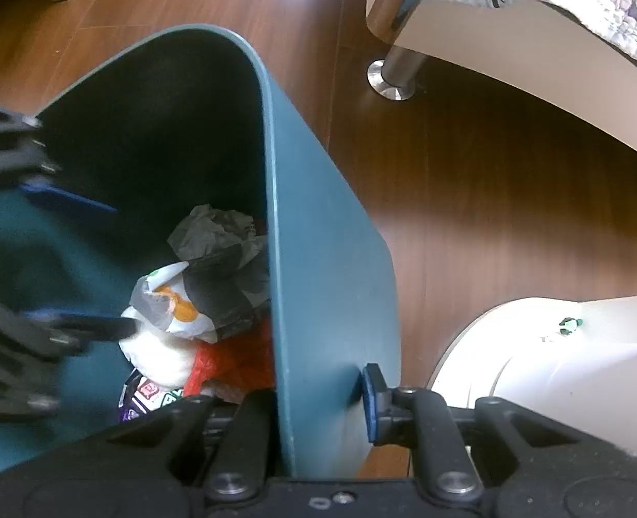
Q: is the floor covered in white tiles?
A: No, it's brown wood-look flooring
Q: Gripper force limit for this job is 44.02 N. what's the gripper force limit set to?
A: The gripper force limit is 44.02 N.
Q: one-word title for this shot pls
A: Trash
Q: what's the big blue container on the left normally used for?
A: Holding trash
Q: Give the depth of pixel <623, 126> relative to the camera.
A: 292 millimetres.
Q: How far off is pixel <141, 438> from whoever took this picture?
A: 70 millimetres.
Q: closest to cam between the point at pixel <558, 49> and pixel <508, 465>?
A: Pixel <508, 465>.
